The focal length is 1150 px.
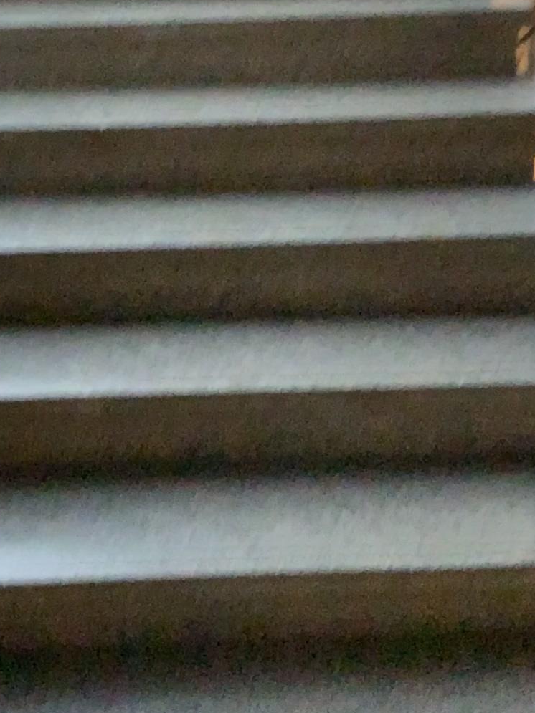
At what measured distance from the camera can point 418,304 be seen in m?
2.28

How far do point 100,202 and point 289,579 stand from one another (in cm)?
98

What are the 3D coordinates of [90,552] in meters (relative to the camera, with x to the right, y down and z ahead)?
(-0.28, 0.31, 1.83)

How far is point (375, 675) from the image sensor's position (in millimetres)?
1809

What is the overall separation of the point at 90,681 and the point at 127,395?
0.48m

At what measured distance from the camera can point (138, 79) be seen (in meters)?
2.67

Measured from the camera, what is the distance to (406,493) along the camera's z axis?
1.99 metres

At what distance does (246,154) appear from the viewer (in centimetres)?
248

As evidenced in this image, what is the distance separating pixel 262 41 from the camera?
2.66m

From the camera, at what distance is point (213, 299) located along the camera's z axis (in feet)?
7.46

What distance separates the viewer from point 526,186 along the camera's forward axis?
2.46 metres

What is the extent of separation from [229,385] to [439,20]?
1.13 m

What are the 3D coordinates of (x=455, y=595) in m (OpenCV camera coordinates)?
(0.30, 0.38, 1.86)

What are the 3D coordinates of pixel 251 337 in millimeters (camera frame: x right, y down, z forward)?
(-31, -37, 2176)

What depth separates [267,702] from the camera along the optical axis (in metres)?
1.75
